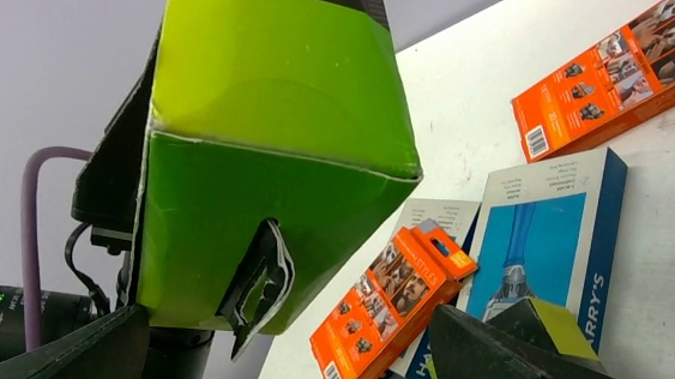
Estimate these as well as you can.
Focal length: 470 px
Turning the image 90 degrees counterclockwise, in which half would the box near (615, 85) land, top or bottom?
Answer:
top
Should a person facing the camera turn right to look at the box near (615, 85)?
Answer:
no
